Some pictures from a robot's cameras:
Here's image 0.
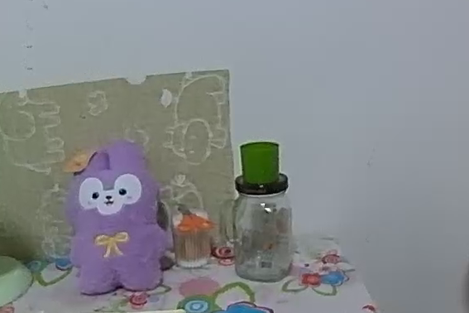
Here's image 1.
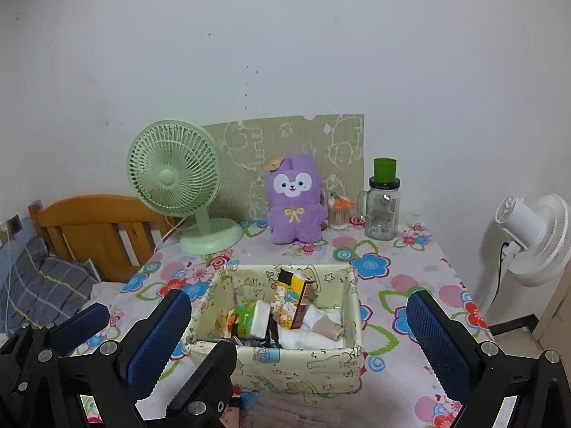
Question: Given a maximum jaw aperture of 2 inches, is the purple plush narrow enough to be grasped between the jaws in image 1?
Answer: No.

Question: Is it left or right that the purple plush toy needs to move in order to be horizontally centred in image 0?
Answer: right

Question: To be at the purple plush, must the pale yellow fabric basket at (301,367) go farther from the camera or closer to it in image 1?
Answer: farther

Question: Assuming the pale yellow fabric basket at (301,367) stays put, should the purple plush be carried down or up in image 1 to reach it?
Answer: down

